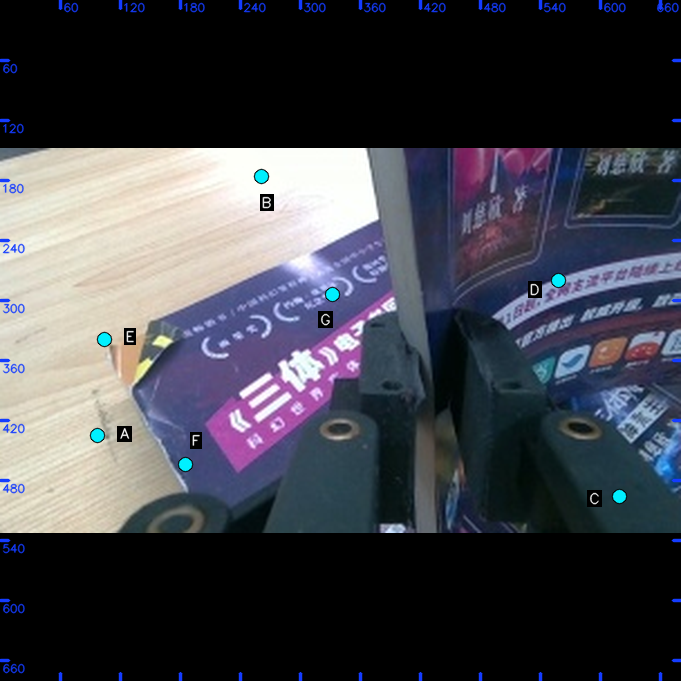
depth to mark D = 127mm
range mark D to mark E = 215mm
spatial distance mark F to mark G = 98mm
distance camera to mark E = 250mm
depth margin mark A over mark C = 159mm
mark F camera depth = 168mm
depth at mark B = 349mm
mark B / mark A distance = 213mm
